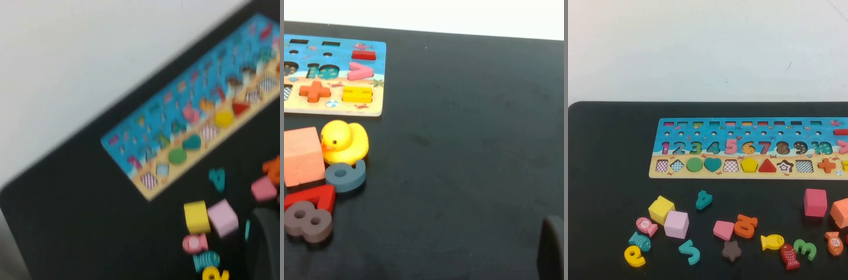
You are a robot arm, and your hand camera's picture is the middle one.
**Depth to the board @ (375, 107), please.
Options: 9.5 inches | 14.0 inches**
14.0 inches

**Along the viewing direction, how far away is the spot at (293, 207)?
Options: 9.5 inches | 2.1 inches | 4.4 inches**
9.5 inches

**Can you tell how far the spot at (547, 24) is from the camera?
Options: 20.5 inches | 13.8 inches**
20.5 inches

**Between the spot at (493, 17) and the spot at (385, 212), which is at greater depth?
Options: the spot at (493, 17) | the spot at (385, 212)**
the spot at (493, 17)

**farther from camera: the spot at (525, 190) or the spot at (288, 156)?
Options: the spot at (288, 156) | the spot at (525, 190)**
the spot at (525, 190)

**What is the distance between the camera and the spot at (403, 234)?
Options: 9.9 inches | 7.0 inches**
9.9 inches

